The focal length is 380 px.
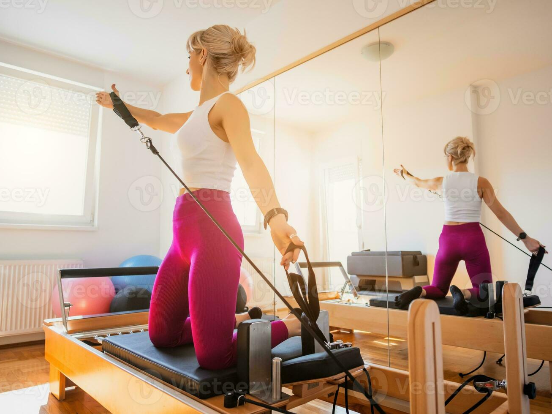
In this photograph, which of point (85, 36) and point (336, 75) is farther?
point (85, 36)

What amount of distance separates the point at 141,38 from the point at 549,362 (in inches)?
138

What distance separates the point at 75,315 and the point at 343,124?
2.20 metres

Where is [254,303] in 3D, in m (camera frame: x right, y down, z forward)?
(-0.17, 0.78, 3.08)

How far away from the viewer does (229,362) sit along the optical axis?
1158 millimetres

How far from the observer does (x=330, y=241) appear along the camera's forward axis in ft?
7.85

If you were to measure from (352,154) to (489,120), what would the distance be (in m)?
0.79

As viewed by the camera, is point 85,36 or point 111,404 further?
point 85,36

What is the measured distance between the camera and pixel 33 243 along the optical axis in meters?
3.21

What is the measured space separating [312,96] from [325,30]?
43cm

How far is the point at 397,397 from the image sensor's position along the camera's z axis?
4.23ft

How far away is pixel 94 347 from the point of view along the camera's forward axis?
5.96 ft

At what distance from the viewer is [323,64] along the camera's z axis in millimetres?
2546

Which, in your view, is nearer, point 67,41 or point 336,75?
point 336,75

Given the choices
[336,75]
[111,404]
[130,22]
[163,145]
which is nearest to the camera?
[111,404]

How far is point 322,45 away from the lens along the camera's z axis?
2535 millimetres

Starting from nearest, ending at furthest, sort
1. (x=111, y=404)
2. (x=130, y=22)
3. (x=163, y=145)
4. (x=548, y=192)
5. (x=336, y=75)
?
(x=111, y=404), (x=548, y=192), (x=336, y=75), (x=130, y=22), (x=163, y=145)

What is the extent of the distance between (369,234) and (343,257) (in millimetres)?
223

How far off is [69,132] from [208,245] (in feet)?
9.86

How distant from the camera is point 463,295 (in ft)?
5.39

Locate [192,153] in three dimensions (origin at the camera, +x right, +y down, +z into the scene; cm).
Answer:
(-28, -18, 127)

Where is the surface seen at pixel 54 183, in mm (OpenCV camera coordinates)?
(-1971, -209, 3438)

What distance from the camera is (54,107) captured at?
11.4 feet
